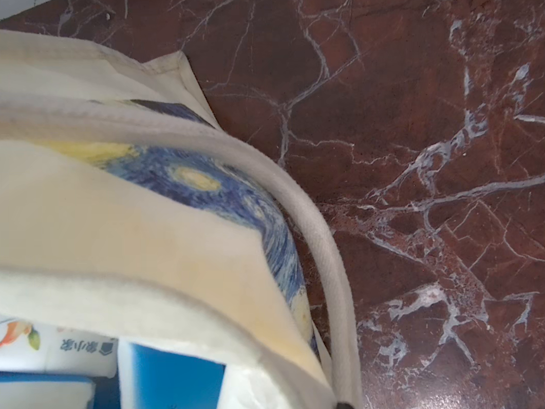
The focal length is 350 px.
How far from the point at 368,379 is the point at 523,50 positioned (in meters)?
0.294

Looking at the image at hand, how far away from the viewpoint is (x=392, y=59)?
0.285m

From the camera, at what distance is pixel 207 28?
32.7 centimetres

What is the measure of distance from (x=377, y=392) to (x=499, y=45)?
0.298 meters

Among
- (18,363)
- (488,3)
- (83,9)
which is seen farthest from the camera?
(83,9)

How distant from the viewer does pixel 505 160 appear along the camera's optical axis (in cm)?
26.3

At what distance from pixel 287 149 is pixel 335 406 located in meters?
0.244

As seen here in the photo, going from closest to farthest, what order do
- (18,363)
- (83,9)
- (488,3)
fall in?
1. (18,363)
2. (488,3)
3. (83,9)

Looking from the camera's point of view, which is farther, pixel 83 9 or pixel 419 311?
pixel 83 9

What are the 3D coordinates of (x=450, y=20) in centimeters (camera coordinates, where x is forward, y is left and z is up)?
(27.1, -14.7, 14.1)

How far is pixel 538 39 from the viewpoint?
253 mm

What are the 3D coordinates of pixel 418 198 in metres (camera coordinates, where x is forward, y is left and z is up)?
(0.283, -0.127, 0.005)

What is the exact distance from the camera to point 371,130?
0.957 ft

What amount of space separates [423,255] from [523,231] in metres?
0.085

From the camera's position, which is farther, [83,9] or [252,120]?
[83,9]

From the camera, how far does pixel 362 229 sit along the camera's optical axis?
29.7cm

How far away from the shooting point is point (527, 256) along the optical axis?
0.261 meters

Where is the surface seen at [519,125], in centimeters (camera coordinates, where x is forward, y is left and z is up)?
(25.9, -20.3, 6.1)

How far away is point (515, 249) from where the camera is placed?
26.3 cm

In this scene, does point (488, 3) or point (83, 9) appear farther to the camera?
point (83, 9)

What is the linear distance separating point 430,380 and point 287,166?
221 mm

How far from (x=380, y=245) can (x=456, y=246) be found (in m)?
0.065

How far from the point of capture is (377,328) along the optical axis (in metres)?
0.297
